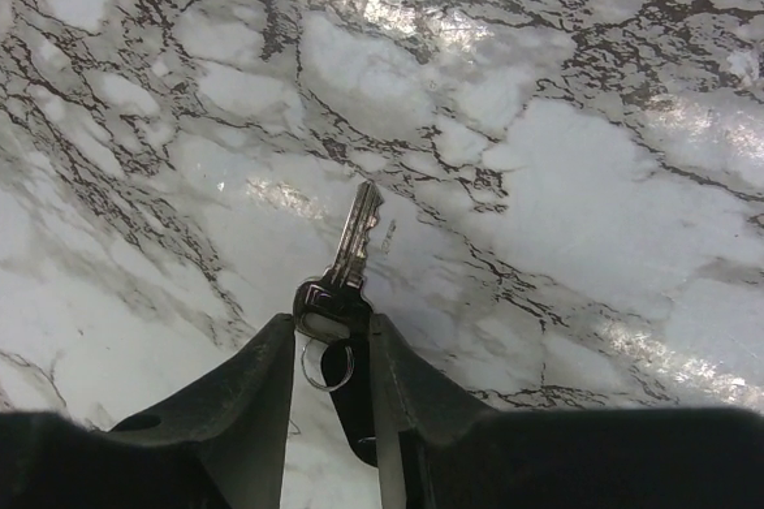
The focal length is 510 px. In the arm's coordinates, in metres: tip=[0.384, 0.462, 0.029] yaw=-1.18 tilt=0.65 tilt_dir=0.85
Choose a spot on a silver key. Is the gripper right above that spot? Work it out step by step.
Silver key: at (331, 310)
Going straight down, the gripper lands at: (332, 322)
Error right in the image: about -0.001 m
Error up in the image: about 0.004 m
Image right, in the arm's axes = (cos(yaw), sin(yaw)) = (cos(-1.18), sin(-1.18)) = (0.381, -0.925)
Image up, in the arm's axes = (-sin(yaw), cos(yaw)) = (0.925, 0.381)
Move = error right * image right + error up * image up = -0.001 * (0.381, -0.925) + 0.004 * (0.925, 0.381) = (0.003, 0.002) m
New position = tip + move = (0.384, 0.462) + (0.003, 0.002) = (0.387, 0.464) m
Distance to move = sqrt(0.003^2 + 0.002^2) = 0.004 m
Lined up (within 0.02 m)? 0.004 < 0.02, so yes
